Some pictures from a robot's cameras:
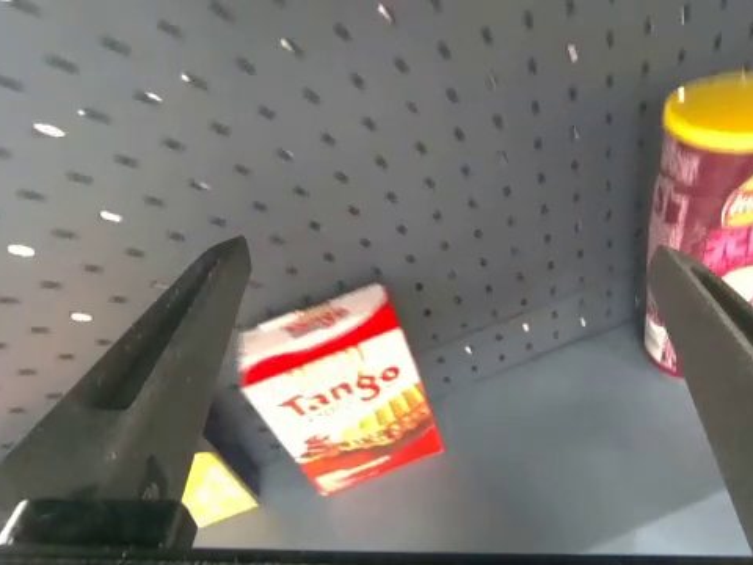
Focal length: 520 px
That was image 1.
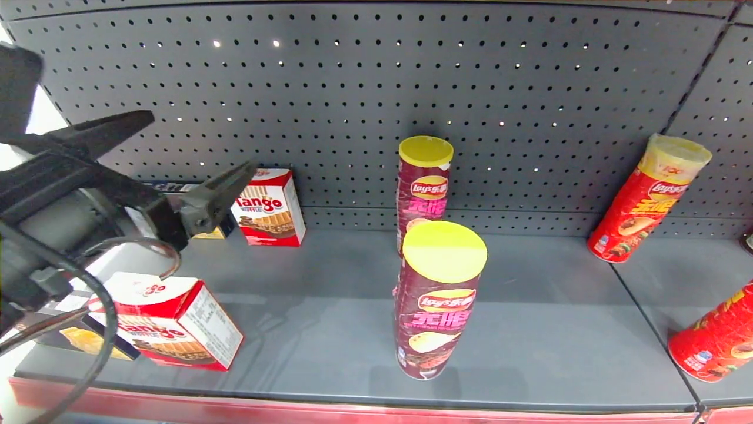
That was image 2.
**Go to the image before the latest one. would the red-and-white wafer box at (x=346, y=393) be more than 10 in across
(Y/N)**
N.

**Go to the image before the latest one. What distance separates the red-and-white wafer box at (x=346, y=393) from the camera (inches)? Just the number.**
12.9

